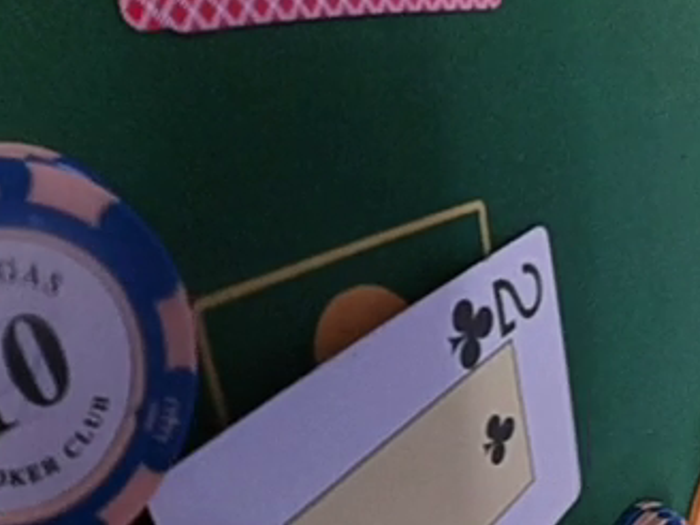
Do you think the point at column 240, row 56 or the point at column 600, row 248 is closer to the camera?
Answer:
The point at column 240, row 56.
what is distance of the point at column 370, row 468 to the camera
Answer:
105 mm.
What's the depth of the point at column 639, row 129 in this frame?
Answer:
152 mm.
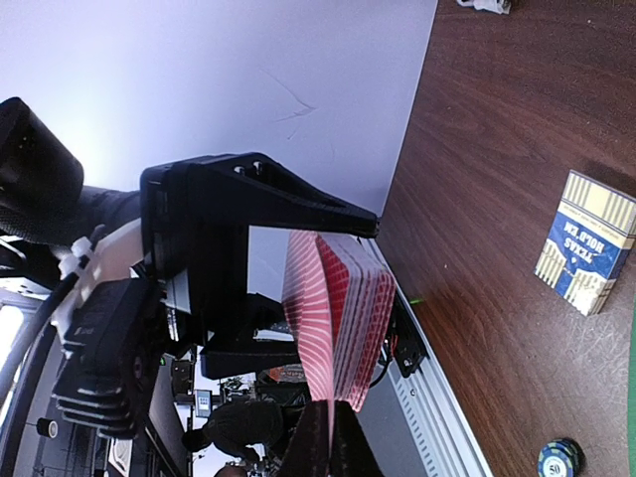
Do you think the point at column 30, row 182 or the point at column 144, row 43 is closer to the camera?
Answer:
The point at column 30, row 182.
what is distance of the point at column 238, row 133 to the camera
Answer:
527 mm.
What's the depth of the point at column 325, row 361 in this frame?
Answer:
115 mm.
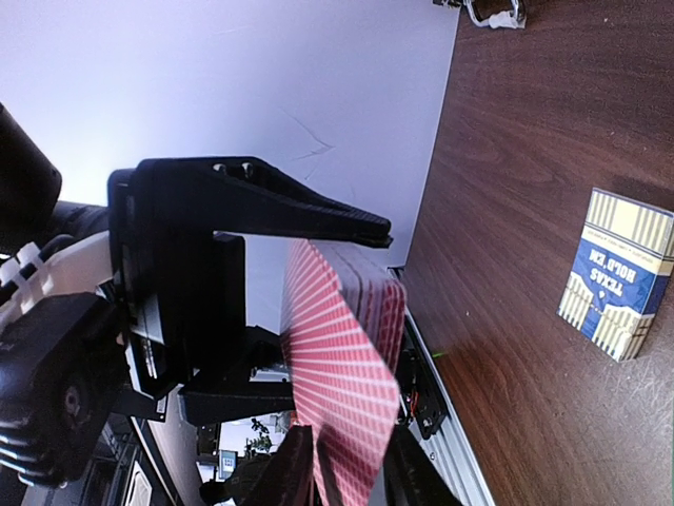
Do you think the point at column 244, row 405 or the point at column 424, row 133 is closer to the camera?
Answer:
The point at column 244, row 405.
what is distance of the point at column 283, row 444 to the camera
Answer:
80 mm.
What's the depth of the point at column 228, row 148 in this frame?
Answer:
516 mm.
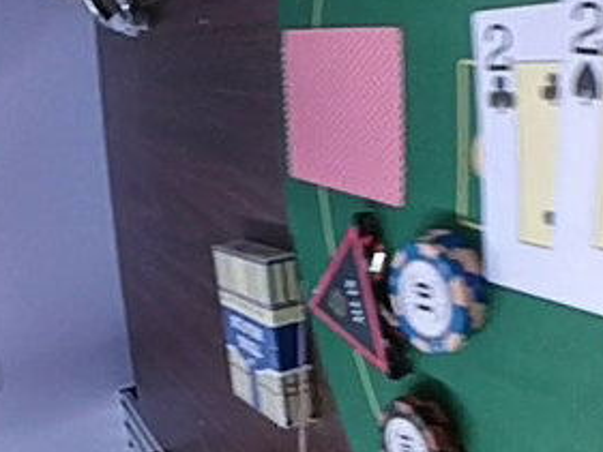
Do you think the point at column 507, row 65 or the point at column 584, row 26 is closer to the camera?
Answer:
The point at column 584, row 26.
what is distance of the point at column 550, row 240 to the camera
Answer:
210 mm.
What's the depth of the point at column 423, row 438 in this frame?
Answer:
262 mm.
